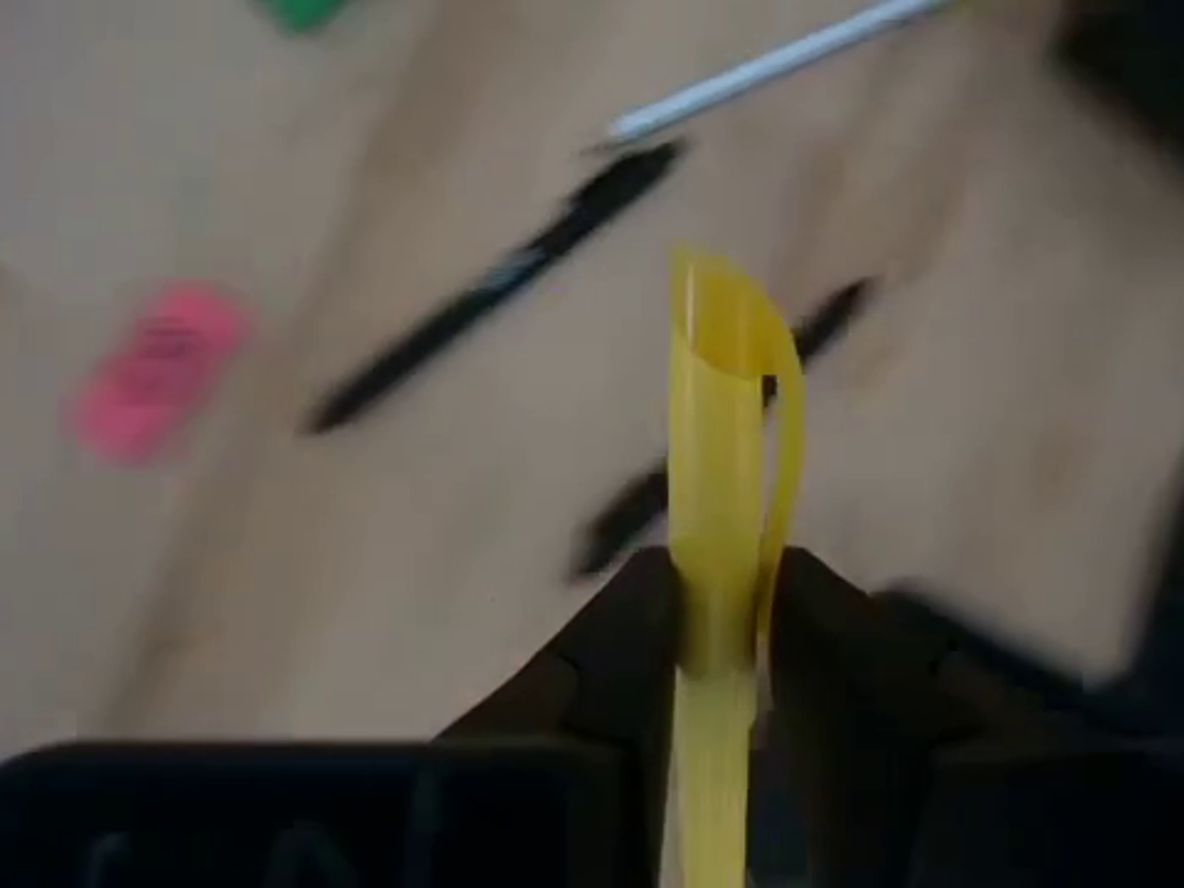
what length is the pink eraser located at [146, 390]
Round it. approximately 5 centimeters
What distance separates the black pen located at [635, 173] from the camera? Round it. approximately 26 centimeters
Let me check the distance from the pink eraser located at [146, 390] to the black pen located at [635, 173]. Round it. approximately 16 centimeters
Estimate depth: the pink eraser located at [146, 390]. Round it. approximately 21 centimeters
